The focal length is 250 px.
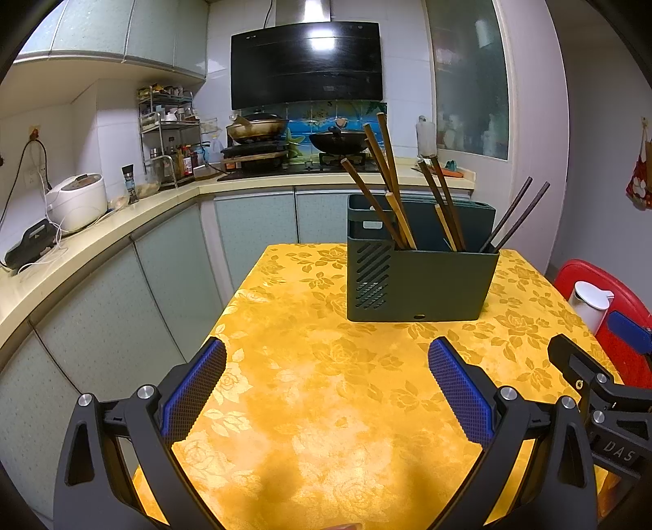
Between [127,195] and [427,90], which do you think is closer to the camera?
[127,195]

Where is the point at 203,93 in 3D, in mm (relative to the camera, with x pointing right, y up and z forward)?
(-791, 1147, 1184)

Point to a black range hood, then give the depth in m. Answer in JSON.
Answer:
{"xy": [306, 65], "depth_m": 1.017}

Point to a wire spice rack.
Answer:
[169, 147]

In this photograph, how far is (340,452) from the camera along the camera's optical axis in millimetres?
187

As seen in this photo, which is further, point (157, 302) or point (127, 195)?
point (127, 195)

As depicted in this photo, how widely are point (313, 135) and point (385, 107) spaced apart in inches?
21.85

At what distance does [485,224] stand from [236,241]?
1.013m

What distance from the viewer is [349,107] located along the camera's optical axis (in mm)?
1239

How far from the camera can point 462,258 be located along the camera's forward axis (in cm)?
28.5

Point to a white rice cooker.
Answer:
(78, 201)

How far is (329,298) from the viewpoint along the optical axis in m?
0.408

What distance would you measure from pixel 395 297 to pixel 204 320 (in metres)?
1.024

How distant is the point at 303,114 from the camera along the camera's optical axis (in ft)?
4.179

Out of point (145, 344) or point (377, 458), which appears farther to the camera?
point (145, 344)

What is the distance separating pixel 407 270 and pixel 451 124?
1191 mm

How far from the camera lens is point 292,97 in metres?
1.118

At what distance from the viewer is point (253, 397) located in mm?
244

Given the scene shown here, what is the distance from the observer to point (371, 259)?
30.2 cm

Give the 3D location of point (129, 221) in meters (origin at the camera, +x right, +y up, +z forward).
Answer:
(-0.582, 0.146, 0.569)

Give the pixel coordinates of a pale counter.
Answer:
[102, 228]
